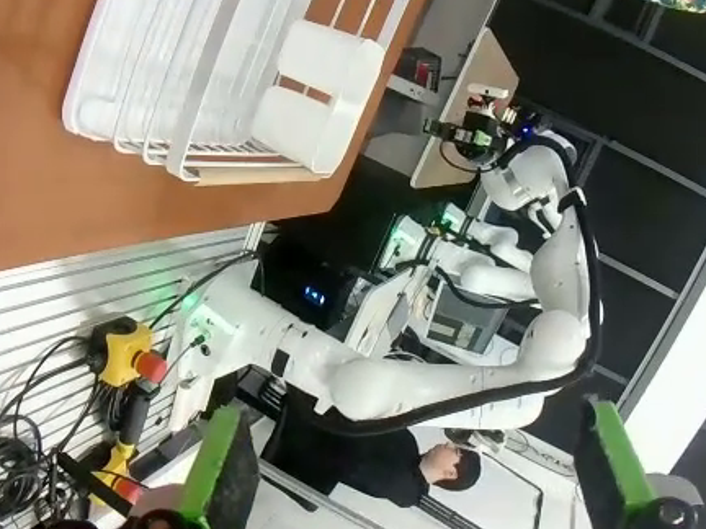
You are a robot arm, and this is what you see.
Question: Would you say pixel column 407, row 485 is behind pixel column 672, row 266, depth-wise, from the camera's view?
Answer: No.

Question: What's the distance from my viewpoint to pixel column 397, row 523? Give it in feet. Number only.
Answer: 11.3

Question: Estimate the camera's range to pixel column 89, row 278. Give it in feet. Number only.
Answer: 2.4

